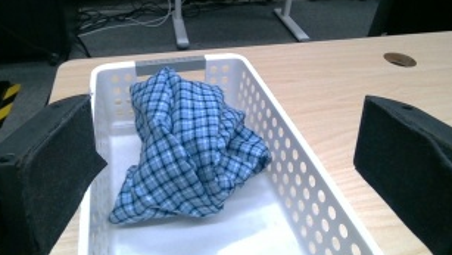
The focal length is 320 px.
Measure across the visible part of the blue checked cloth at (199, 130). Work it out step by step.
Actual size: about 11.5 cm
Opposite edges: (185, 214), (207, 85)
Apparent size = sqrt((207 - 185)^2 + (214 - 85)^2) = 131 px
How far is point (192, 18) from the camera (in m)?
2.236
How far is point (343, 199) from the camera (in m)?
0.214
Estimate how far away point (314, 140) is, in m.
0.364
